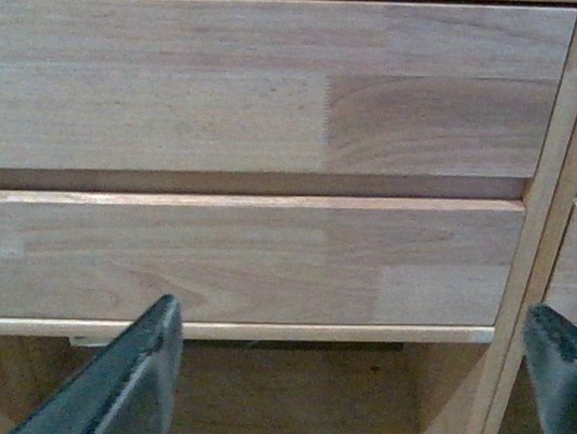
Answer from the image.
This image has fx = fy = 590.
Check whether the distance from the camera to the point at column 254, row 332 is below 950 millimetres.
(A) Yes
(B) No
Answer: (A)
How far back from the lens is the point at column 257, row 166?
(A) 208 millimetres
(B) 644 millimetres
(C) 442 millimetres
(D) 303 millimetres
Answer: (C)
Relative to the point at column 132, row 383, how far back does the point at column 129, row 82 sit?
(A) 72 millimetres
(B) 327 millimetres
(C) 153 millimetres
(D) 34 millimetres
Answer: (B)
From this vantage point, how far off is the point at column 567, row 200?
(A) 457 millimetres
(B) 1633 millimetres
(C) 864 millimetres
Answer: (A)
